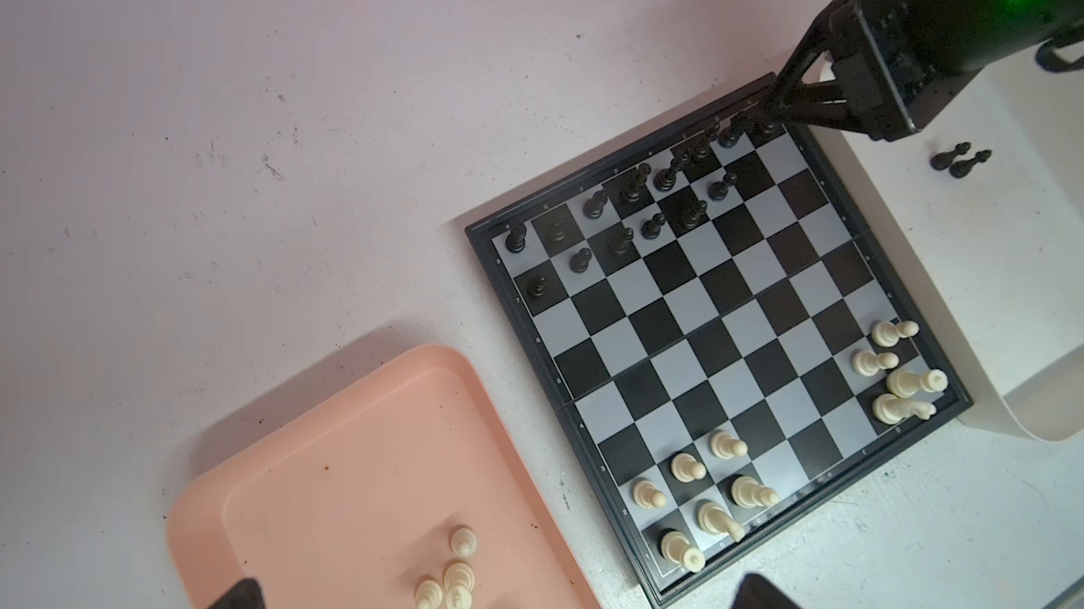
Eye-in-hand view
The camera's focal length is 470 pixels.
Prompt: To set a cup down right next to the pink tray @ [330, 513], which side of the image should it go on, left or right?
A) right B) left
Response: B

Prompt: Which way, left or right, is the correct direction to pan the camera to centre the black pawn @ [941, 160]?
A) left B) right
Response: B

